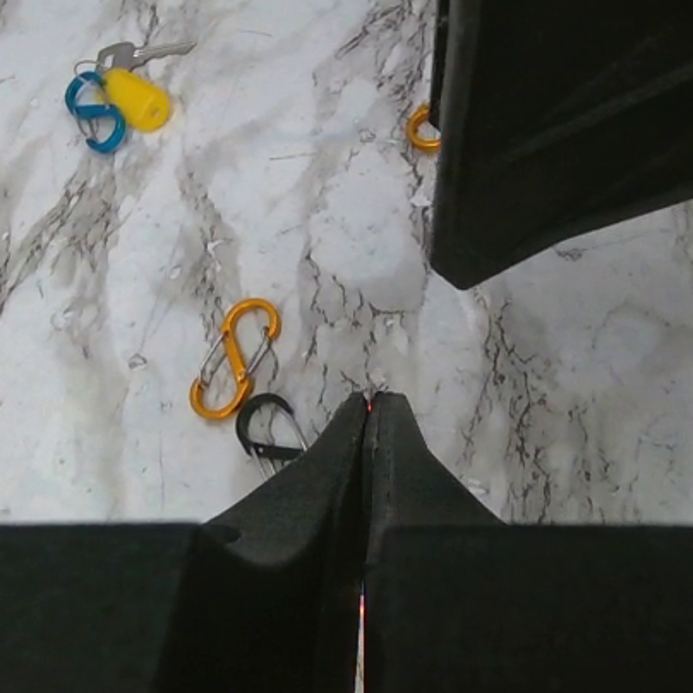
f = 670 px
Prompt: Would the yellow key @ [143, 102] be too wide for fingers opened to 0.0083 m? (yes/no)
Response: Yes.

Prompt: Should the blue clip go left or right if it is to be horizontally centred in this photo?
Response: Right.

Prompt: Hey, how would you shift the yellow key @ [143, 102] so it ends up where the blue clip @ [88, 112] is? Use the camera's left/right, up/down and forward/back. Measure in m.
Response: Left 0.029 m, then down 0.003 m, then forward 0.005 m.

